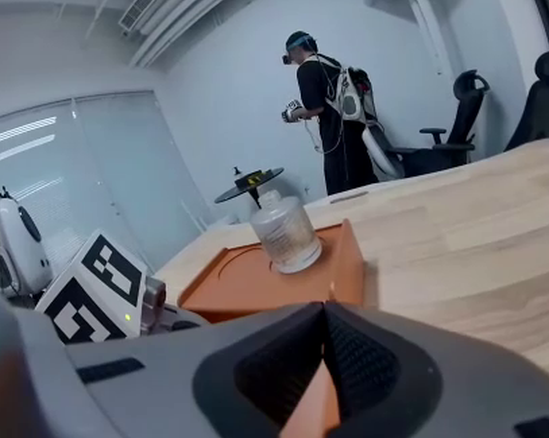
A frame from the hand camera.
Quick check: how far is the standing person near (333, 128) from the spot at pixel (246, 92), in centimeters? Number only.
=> 133.7
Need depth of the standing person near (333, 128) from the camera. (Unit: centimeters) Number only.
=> 115.4
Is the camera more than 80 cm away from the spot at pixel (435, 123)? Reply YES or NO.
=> YES.
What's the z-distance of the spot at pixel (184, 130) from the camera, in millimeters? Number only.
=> 2473
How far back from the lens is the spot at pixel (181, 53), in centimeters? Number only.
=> 209.5
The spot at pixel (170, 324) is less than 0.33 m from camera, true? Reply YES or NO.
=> YES.
